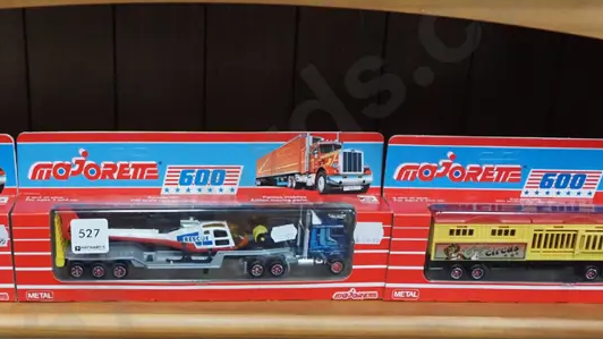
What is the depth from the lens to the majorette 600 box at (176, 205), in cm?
54.1
